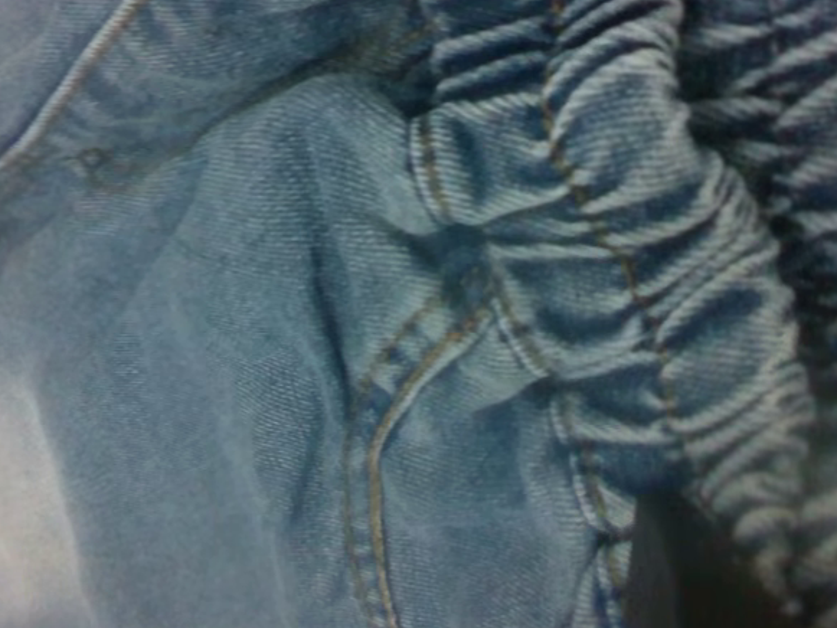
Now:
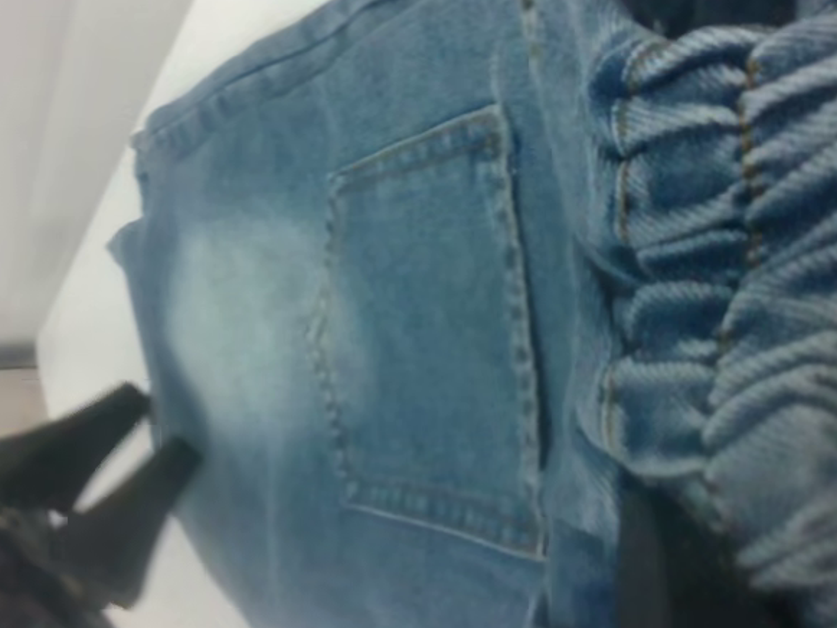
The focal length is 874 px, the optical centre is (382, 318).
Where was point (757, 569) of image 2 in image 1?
on the gripper
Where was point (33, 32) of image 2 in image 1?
out of view
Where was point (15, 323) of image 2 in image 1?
out of view
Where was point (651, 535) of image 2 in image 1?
on the gripper
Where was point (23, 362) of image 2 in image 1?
out of view
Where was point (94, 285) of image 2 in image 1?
out of view
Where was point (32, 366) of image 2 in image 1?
out of view
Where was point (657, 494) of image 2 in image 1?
on the gripper
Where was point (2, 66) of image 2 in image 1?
out of view
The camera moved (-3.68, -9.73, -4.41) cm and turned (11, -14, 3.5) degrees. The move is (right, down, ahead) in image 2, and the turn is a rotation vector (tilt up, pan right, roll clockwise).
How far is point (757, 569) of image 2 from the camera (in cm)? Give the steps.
In image 1: it moves with the camera, so can't triangulate
Depth ≈ 11.5 cm
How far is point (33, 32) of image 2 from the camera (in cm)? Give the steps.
In image 1: out of view, so can't triangulate
Depth ≈ 51.0 cm
